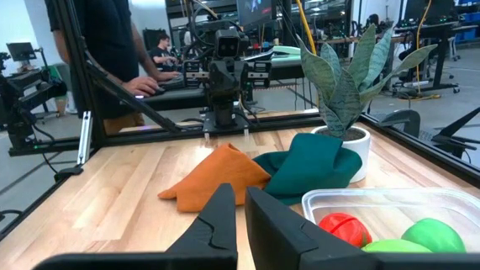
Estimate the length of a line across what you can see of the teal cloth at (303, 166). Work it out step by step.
Real size ≈ 12.4 cm
Endpoints: (271, 177), (352, 150)
Apparent size = √((352 - 271)² + (177 - 150)²) = 85 px
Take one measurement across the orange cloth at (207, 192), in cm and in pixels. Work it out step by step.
Real size ≈ 13.2 cm
Endpoints: (184, 211), (250, 159)
Apparent size = √((250 - 184)² + (211 - 159)²) = 84 px
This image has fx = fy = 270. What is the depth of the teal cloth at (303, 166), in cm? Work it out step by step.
Depth = focal length · real size / apparent size = 270 · 12.4 / 85 = 39.4 cm
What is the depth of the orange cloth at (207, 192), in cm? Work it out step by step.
Depth = focal length · real size / apparent size = 270 · 13.2 / 84 = 42.4 cm
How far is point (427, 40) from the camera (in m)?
3.56
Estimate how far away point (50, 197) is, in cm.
53.7
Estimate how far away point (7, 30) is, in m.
4.16
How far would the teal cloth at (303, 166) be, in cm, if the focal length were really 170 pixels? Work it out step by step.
Depth = focal length · real size / apparent size = 170 · 12.4 / 85 = 24.8 cm
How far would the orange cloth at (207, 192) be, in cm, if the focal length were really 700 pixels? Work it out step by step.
Depth = focal length · real size / apparent size = 700 · 13.2 / 84 = 110.0 cm
